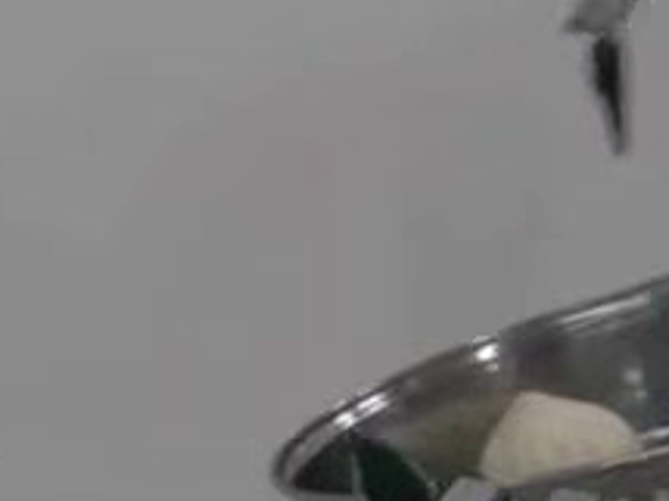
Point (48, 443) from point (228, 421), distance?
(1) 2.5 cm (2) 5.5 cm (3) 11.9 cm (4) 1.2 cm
3

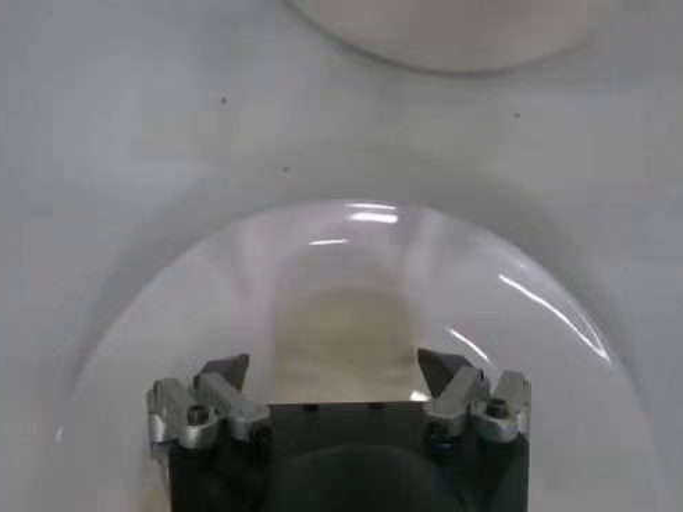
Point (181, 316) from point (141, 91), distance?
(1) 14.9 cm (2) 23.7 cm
1

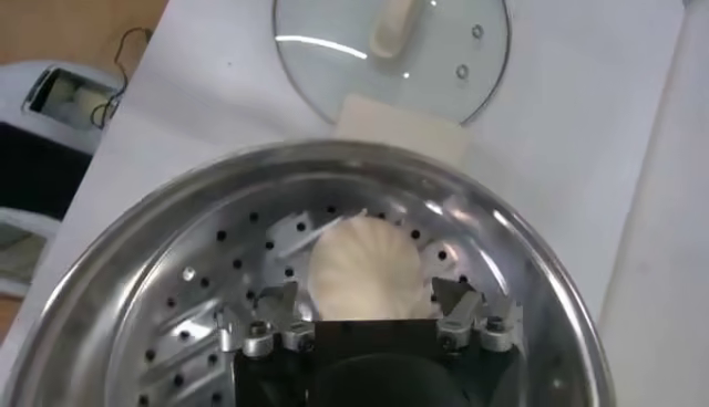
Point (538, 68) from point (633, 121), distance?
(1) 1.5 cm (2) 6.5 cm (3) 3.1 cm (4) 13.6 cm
4

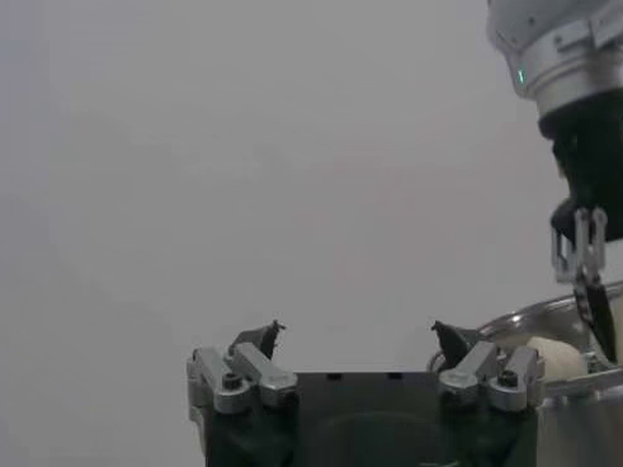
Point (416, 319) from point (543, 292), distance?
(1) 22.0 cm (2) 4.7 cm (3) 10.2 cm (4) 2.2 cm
1

